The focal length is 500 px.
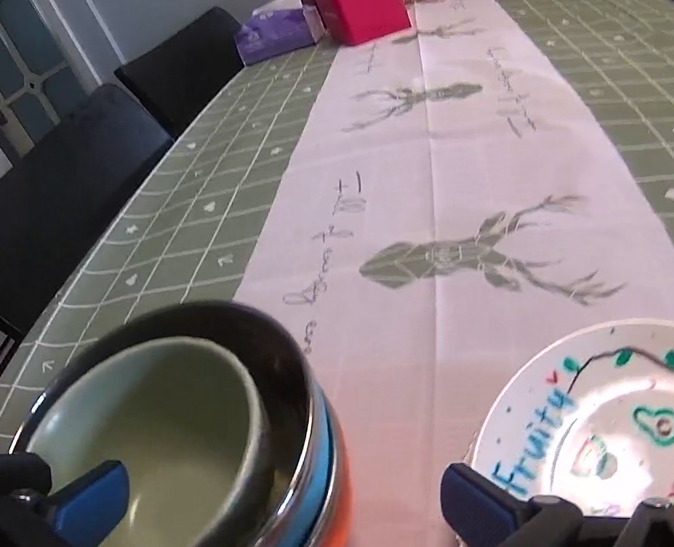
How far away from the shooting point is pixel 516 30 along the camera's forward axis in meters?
0.652

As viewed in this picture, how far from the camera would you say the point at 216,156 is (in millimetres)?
595

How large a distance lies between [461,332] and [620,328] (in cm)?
9.1

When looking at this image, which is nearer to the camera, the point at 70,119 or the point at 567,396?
the point at 567,396

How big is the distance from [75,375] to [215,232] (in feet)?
0.883

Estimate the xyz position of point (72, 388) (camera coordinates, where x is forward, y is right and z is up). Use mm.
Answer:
(183, -107, -44)

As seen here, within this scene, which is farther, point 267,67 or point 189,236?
point 267,67

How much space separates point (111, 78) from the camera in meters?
1.315

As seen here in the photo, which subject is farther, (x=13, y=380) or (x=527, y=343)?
(x=13, y=380)

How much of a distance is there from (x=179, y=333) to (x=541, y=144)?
336mm

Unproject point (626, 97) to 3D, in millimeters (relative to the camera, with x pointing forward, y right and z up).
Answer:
(425, 286, 183)

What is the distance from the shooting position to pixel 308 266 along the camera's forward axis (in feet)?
1.188

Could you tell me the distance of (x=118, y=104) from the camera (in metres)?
0.685

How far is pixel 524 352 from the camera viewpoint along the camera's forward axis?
24.8 centimetres

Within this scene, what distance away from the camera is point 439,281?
306 millimetres

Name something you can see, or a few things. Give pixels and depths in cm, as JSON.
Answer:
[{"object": "pale green bowl", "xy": [172, 432], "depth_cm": 19.2}]

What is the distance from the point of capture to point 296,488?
0.415 ft

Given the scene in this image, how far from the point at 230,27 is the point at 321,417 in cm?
106.3
